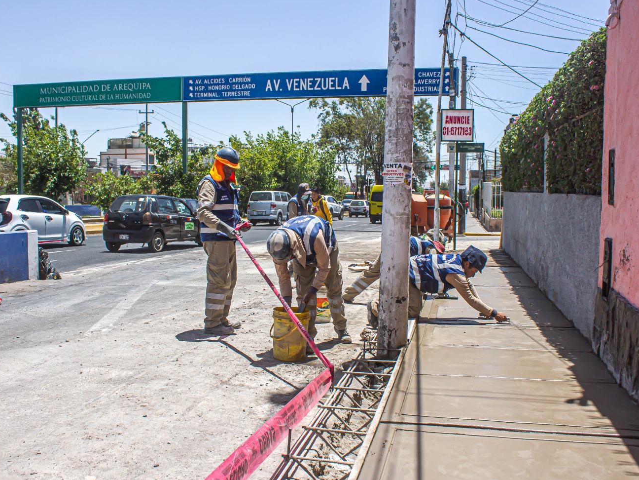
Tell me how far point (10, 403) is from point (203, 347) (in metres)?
1.95

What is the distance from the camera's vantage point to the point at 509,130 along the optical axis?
1365 centimetres

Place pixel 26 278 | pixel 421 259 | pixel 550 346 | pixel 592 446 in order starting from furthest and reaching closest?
pixel 26 278, pixel 421 259, pixel 550 346, pixel 592 446

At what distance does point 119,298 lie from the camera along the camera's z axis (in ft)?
27.7

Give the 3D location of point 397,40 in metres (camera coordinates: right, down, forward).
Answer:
(0.69, -1.77, 5.21)

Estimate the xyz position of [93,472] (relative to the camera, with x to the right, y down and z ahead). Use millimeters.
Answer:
(-1256, 1294, 3240)

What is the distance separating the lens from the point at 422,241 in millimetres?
7001

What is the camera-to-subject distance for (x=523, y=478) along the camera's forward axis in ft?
9.38

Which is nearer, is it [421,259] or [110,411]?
[110,411]

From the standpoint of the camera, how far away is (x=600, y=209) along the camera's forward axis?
521 centimetres

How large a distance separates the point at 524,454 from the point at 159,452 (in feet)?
6.88

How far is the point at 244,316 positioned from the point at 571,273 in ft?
12.8

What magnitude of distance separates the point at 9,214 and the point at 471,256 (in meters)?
12.3

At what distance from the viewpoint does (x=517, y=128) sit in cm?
1164

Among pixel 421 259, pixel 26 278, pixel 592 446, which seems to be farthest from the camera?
pixel 26 278

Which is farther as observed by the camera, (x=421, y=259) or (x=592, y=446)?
(x=421, y=259)

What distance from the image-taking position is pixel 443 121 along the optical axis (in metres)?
12.0

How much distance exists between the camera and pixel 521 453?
10.3 ft

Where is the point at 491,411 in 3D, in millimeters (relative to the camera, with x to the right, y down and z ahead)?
(1110, 1103, 3771)

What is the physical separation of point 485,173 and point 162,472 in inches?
1755

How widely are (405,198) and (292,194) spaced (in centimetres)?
3750

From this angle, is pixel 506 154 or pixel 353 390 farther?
pixel 506 154

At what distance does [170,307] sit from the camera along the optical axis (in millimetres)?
7836
